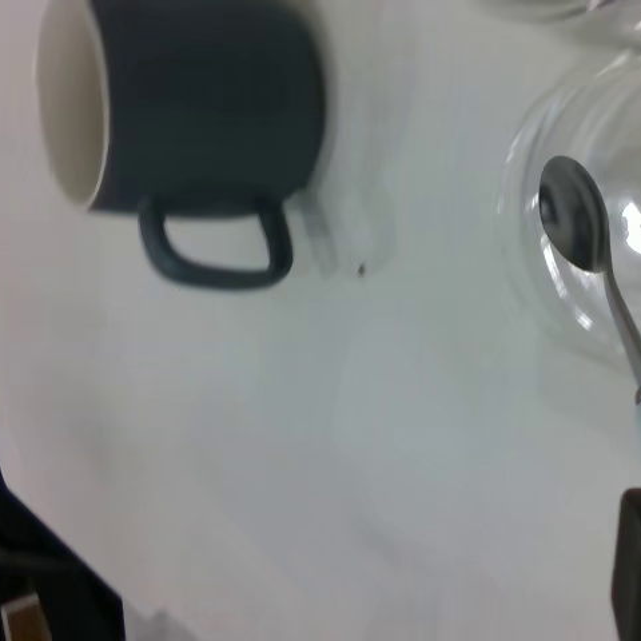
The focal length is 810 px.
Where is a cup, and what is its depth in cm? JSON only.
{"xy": [182, 107], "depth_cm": 28.2}
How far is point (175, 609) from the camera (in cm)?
53.8
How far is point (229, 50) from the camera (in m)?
0.294
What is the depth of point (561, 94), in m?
0.239
